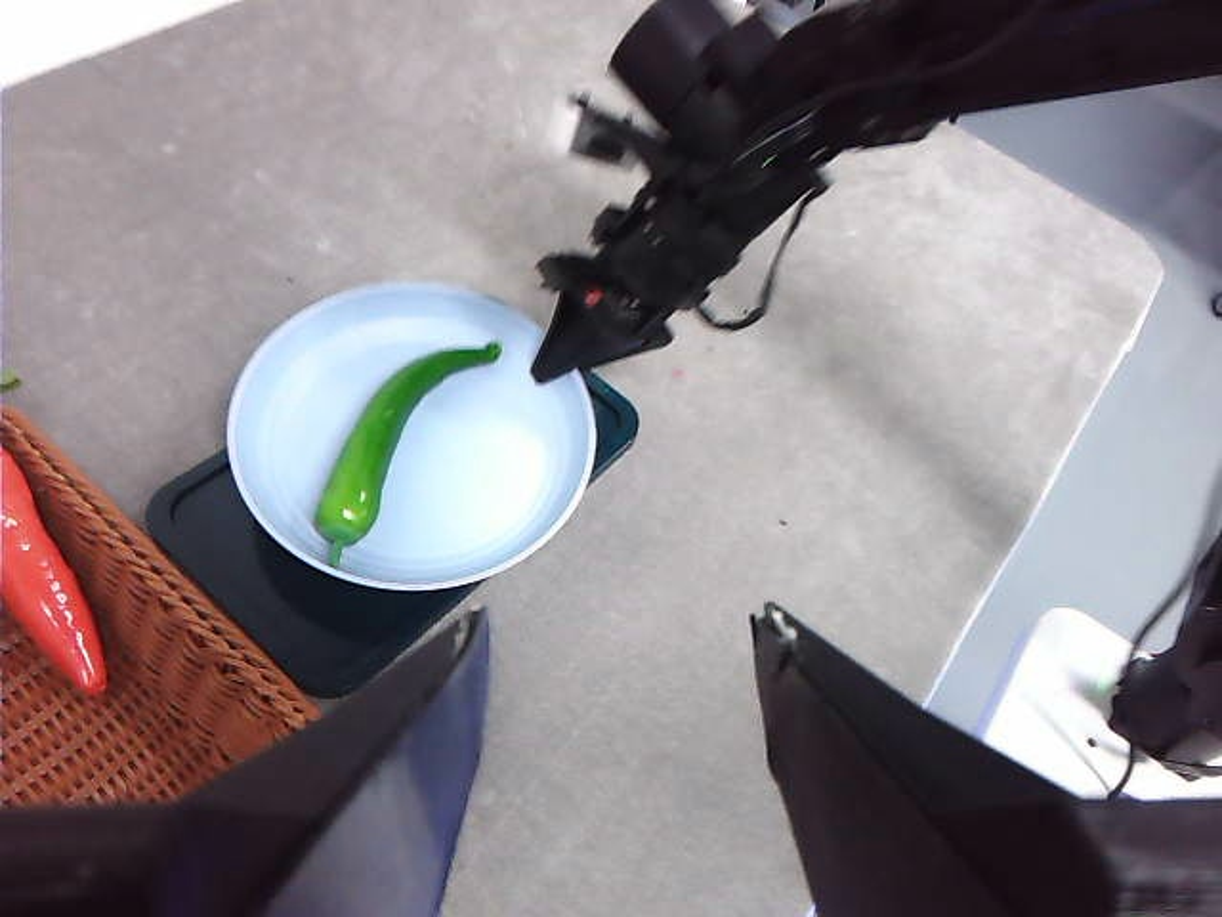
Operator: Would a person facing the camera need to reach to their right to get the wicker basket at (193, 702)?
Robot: yes
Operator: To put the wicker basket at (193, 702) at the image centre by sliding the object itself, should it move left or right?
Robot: right
